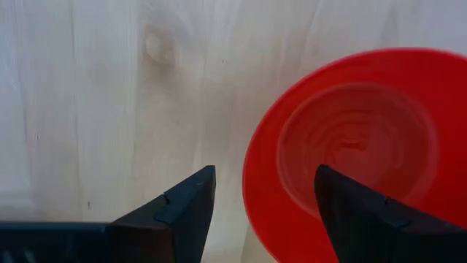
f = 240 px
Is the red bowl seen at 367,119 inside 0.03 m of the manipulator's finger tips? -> No.
